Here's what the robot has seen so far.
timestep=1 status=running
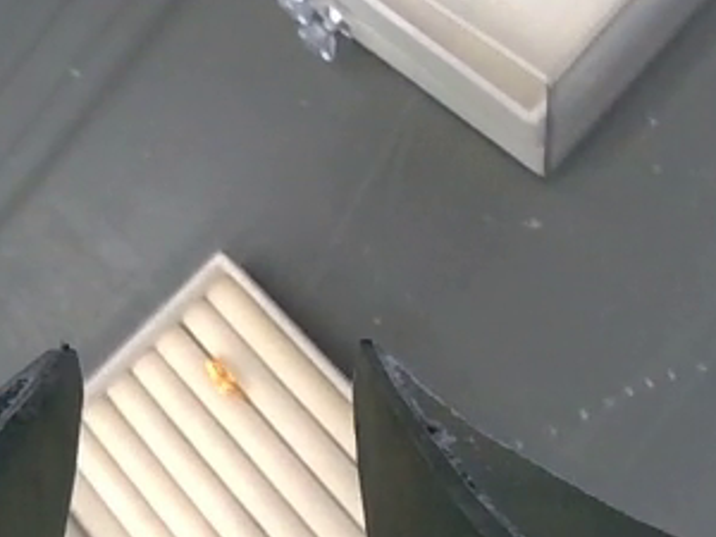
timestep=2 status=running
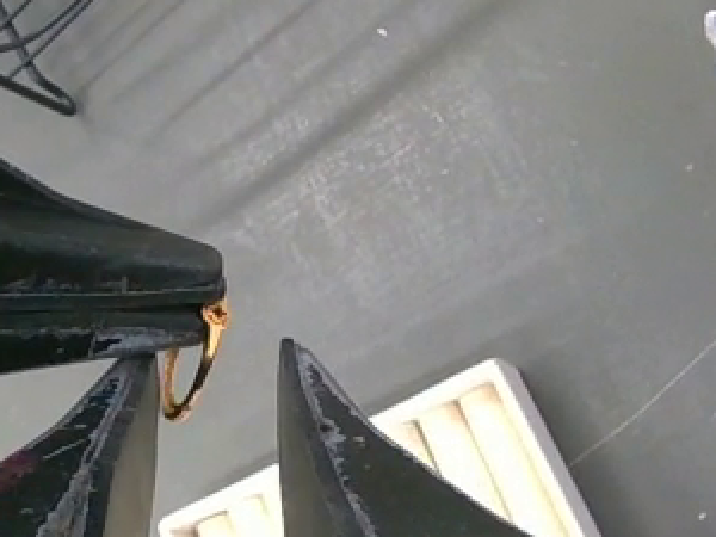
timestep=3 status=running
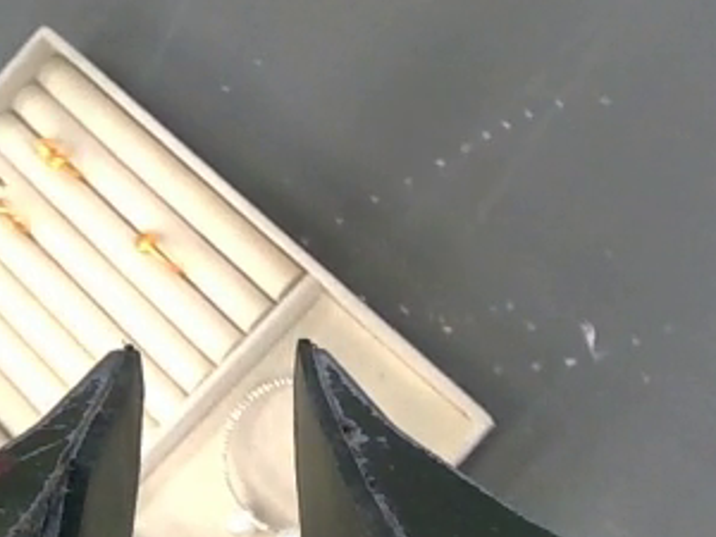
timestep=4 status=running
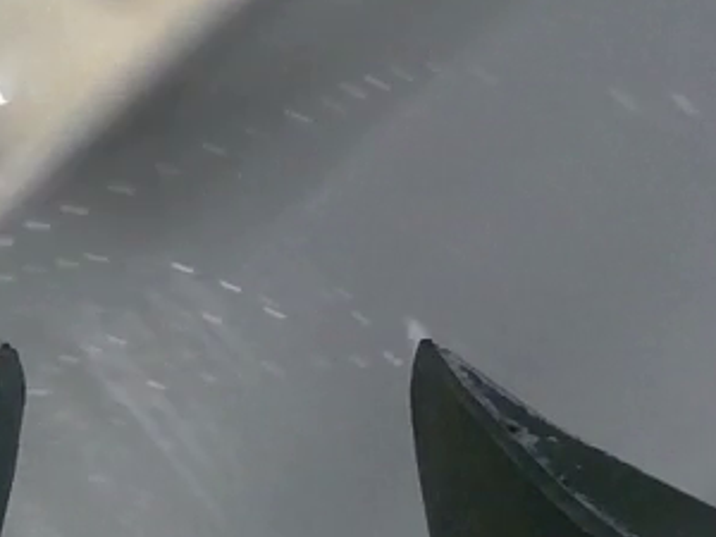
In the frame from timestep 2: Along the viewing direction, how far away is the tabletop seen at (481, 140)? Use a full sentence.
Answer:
Seen from the camera, the tabletop seen at (481, 140) lies at a depth of 341 mm.
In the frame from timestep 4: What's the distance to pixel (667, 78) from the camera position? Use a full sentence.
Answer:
Pixel (667, 78) sits 329 mm from the camera.
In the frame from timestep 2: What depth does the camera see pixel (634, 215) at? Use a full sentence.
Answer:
Pixel (634, 215) is at a depth of 318 mm.
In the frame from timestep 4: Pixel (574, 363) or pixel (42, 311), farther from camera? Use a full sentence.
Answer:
Of pixel (574, 363) and pixel (42, 311), the more distant from the viewpoint is pixel (574, 363).
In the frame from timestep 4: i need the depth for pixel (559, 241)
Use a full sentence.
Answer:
Pixel (559, 241) lies at roughly 327 mm from the camera.
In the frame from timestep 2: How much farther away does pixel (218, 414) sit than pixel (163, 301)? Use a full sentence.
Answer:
The difference in camera distance, pixel (218, 414) minus pixel (163, 301), is 225 mm.
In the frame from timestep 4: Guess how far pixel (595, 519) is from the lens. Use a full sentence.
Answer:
Pixel (595, 519) appears at a camera distance of 87 mm.
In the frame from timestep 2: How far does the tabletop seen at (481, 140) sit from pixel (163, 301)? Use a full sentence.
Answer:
The tabletop seen at (481, 140) lies at a distance from pixel (163, 301) of about 225 mm.
